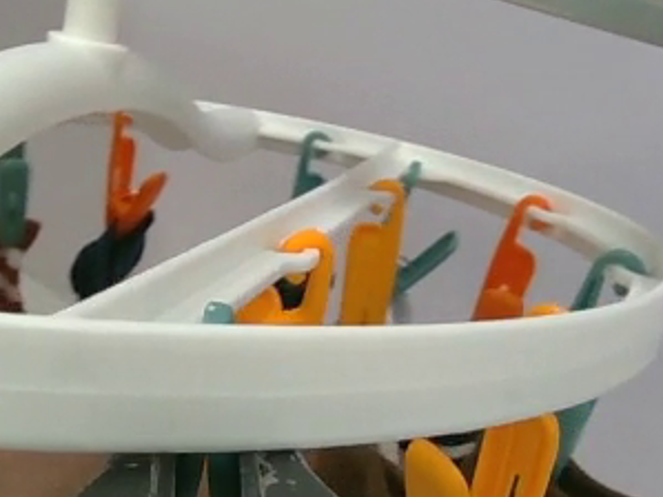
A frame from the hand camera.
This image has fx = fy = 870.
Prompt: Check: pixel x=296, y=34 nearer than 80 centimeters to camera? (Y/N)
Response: Y

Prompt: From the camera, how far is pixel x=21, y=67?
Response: approx. 21.6 centimeters

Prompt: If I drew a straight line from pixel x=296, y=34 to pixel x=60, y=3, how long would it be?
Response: approx. 22.5 centimeters

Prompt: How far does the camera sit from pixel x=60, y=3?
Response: approx. 70.4 centimeters

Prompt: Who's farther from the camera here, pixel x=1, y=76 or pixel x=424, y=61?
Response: pixel x=424, y=61

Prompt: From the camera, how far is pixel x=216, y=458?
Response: approx. 11.9 centimeters

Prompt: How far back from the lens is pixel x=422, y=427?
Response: approx. 12.4 centimeters

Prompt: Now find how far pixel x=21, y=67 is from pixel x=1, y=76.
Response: approx. 0.7 centimeters

